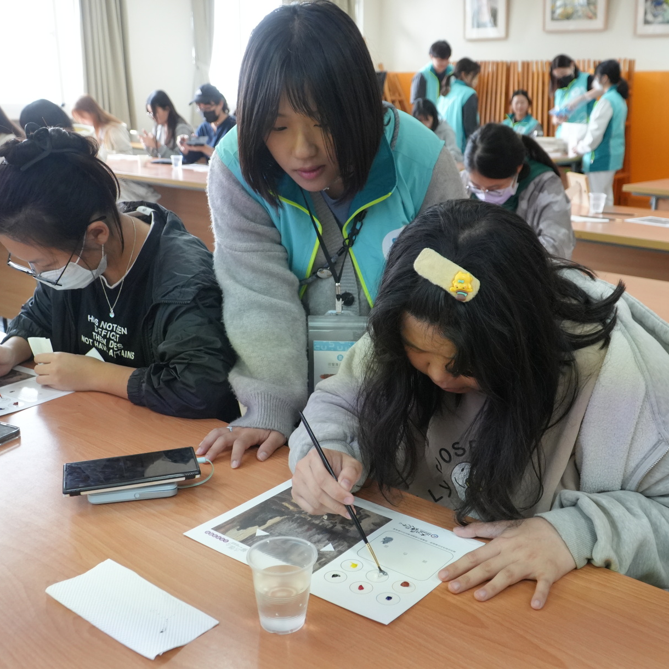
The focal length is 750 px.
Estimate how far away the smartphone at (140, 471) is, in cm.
99.2
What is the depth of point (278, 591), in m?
0.73
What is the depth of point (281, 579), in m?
0.73
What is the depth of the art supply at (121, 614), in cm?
79.7
